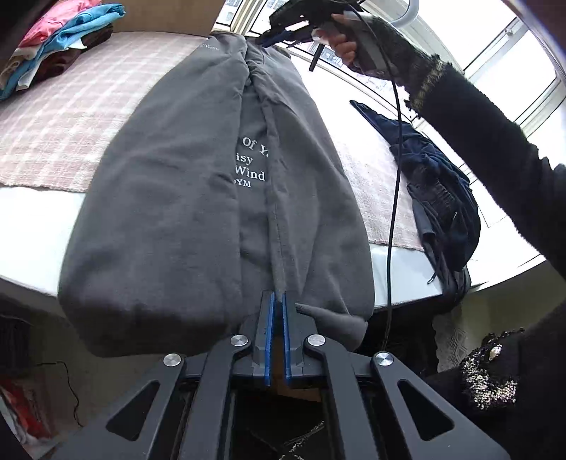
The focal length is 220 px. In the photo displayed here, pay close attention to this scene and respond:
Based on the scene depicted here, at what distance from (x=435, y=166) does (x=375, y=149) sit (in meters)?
0.13

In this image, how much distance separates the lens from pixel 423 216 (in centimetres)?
32.8

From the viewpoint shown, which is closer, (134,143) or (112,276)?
(112,276)

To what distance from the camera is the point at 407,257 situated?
0.26 meters

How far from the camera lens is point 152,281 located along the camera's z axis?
0.10m

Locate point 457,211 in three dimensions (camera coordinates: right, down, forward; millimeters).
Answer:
(322, -53, 298)

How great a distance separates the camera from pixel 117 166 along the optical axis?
0.410 feet

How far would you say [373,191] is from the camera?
0.30 metres

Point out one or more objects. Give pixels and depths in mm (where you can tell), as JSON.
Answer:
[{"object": "bench", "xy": [32, 226]}, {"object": "grey shirt", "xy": [198, 198], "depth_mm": 139}]

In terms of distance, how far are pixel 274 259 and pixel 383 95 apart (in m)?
0.96

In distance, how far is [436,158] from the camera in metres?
0.35

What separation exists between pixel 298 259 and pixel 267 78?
0.27 meters

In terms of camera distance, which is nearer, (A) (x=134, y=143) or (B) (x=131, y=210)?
(B) (x=131, y=210)

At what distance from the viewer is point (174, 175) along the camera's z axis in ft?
0.45

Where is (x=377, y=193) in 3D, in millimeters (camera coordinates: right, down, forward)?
(148, -71, 301)

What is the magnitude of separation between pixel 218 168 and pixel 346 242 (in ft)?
0.39

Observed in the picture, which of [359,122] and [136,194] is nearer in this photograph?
[136,194]

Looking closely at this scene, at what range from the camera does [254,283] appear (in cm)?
14.1
